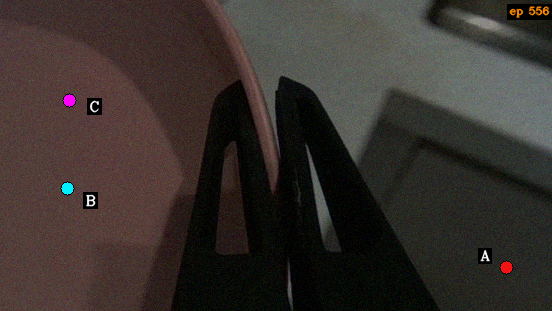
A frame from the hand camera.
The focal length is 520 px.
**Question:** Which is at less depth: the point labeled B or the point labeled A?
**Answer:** point labeled B

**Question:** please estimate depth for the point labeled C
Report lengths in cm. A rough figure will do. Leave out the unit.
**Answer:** 17

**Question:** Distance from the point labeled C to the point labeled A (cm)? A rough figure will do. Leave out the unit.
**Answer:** 54

